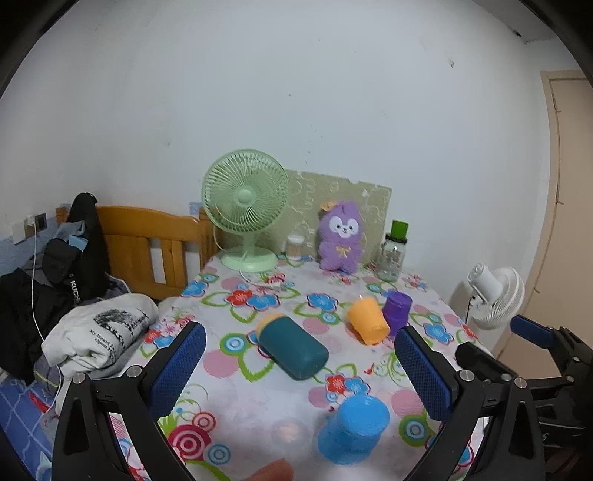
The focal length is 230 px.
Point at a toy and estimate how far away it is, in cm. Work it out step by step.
Location: (340, 226)
Edges: (341, 202), (341, 269)
Apparent size = 269 - 202 = 67 px
Actual size ~ 21.4 cm
Distance = focal length * actual size / apparent size = 230 * 21.4 / 67 = 73.5 cm
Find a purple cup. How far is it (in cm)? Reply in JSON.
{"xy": [396, 309], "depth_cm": 40.0}
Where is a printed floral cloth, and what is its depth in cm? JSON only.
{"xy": [239, 414], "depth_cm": 23.0}
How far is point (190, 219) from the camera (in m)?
0.693
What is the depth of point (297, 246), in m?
0.733
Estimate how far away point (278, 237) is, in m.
0.771
